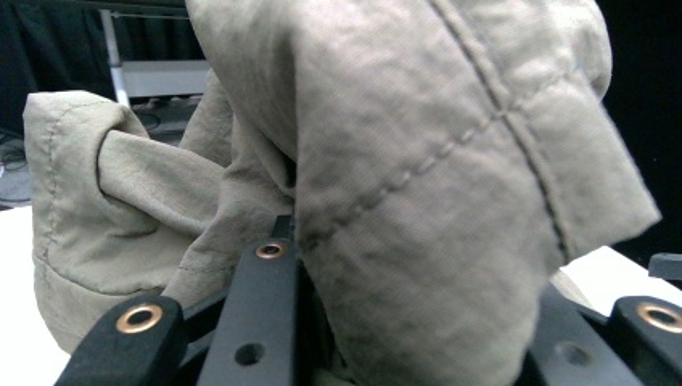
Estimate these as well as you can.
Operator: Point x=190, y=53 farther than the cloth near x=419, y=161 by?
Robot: Point x=190, y=53 sits 145.5 cm further back.
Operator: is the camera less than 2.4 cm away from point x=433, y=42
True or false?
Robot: False.
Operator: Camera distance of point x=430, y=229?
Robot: Approximately 5.7 cm.
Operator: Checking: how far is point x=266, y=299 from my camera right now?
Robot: Close to 7.1 cm.
